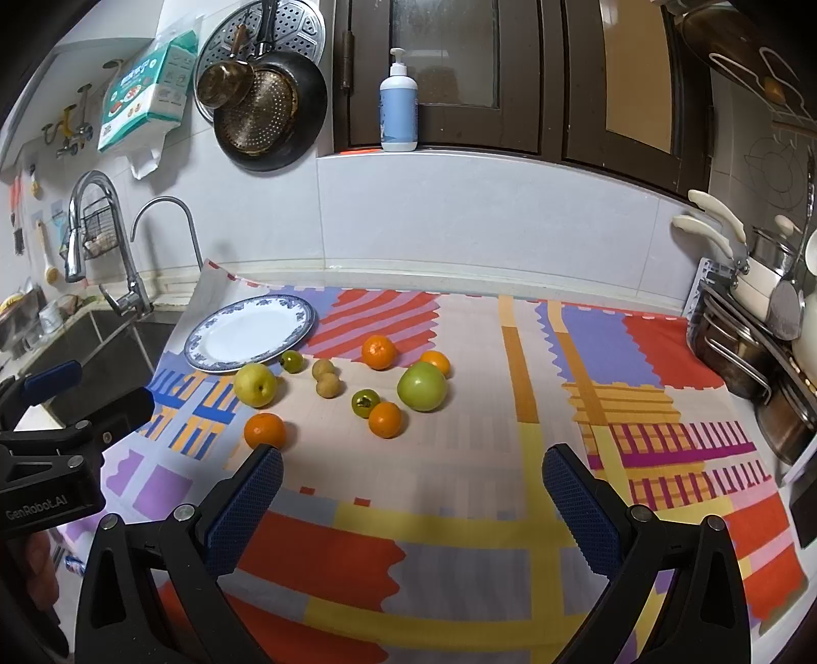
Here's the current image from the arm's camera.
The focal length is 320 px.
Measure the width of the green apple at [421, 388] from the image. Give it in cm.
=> The green apple at [421, 388] measures 4.7cm across.
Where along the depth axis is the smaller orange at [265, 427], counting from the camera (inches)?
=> Along the camera's viewing axis, the smaller orange at [265, 427] is 10.3in out.
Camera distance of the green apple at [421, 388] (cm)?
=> Measured from the camera, the green apple at [421, 388] is 30.4cm away.
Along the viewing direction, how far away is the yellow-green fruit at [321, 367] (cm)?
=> In this image, the depth of the yellow-green fruit at [321, 367] is roughly 35.1cm.
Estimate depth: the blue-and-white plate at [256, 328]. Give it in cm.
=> Along the camera's viewing axis, the blue-and-white plate at [256, 328] is 45.8cm out.
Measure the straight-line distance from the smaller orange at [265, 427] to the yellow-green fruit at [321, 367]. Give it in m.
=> The distance from the smaller orange at [265, 427] to the yellow-green fruit at [321, 367] is 0.108m.
